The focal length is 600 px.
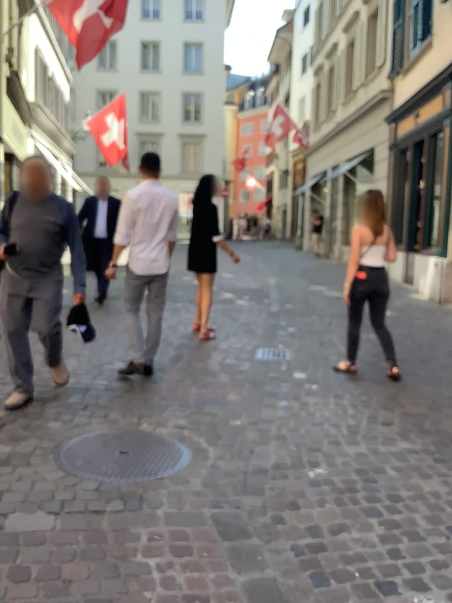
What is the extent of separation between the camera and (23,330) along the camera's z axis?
4009 millimetres

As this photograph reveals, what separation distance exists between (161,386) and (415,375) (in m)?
2.08

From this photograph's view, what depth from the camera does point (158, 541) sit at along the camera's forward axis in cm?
244

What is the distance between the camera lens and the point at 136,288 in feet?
15.7

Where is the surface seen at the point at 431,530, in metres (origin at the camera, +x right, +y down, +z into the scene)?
(0.88, 0.97, 2.60)

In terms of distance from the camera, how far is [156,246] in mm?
4690

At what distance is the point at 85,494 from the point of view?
2.81 meters

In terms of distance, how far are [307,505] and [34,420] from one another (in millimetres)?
1812

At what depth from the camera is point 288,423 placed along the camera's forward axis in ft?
12.7

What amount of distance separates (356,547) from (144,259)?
284 centimetres

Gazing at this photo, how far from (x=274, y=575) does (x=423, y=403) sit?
94.1 inches

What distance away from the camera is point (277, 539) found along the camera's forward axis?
8.27 ft

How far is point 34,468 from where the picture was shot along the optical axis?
120 inches

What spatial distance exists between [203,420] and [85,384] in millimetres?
1114

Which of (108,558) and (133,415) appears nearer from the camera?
(108,558)

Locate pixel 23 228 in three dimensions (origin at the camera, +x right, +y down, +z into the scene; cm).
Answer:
(-133, -48, 394)

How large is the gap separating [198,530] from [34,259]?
2.20 m

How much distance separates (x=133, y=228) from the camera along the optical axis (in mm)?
4705

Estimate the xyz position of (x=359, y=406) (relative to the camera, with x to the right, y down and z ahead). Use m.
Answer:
(0.92, 0.73, 4.23)
